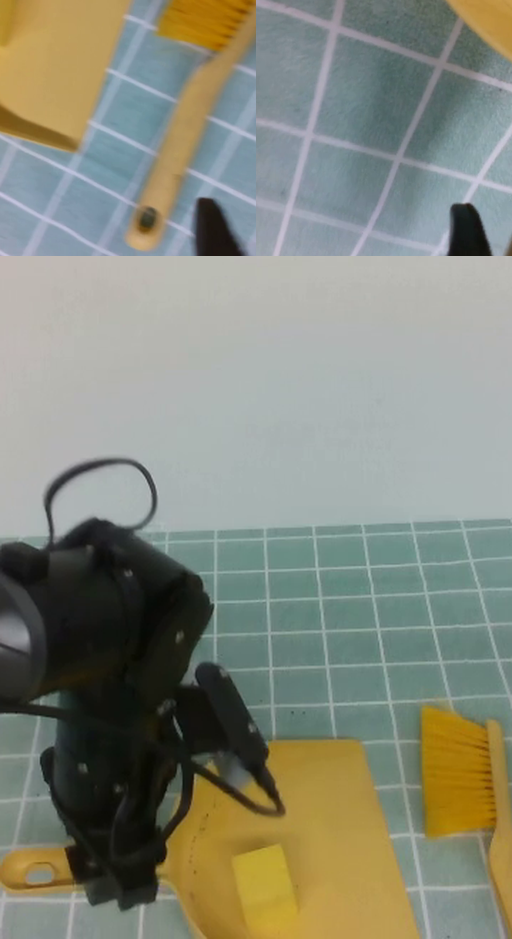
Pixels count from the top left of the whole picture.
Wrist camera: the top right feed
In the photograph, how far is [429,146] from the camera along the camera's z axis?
16.4cm

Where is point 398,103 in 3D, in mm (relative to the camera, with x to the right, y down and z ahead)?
(6, -10, 153)

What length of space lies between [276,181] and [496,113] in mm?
108

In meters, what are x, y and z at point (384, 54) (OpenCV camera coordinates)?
(0.000, -0.028, 0.141)

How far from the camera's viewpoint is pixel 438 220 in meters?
0.19

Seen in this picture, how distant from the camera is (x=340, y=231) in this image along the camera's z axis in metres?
0.20

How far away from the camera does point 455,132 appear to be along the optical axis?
160 millimetres

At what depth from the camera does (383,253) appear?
0.21m

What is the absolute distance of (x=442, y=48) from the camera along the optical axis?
138mm

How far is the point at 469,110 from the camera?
6.00 inches

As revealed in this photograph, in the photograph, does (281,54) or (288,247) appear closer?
(281,54)

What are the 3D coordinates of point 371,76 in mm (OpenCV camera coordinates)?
(-5, -20, 147)

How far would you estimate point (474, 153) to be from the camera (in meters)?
0.16

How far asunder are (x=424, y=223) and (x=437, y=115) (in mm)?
66

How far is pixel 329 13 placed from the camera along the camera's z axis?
0.13 meters

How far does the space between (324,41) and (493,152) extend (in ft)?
0.28

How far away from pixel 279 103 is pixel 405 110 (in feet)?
0.17

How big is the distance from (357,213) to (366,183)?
0.072 feet

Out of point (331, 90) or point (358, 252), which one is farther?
point (358, 252)
